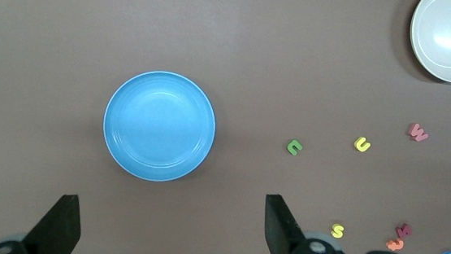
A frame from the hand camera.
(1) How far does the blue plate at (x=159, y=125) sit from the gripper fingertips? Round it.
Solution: ~42 centimeters.
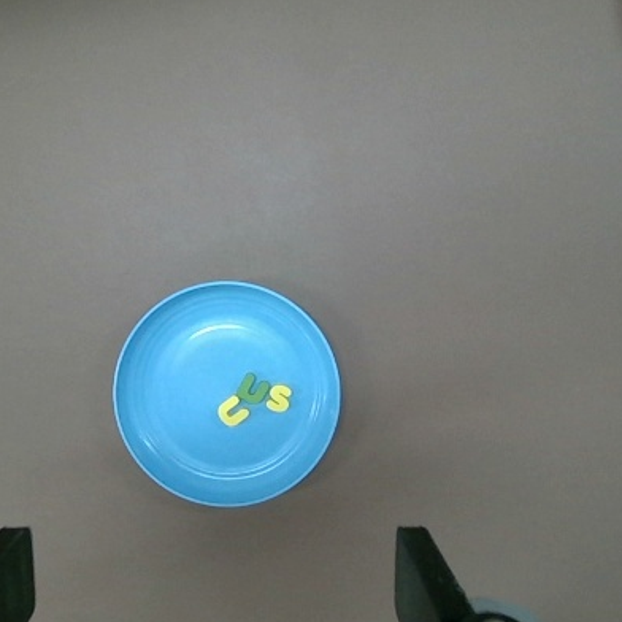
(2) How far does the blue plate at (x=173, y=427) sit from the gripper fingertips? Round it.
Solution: ~40 centimeters.
